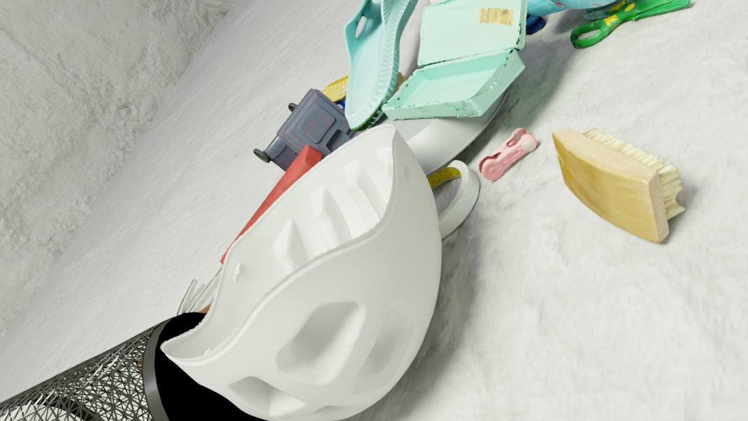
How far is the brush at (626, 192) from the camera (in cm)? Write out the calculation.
Edges: (554, 144), (684, 209)
Real size across the view ≈ 10.2 cm
Apparent size = √((684 - 554)² + (209 - 144)²) = 145 px
Focal length ≈ 630 px
Depth = focal length × real size / apparent size = 630 × 10.2 / 145 = 44.3 cm
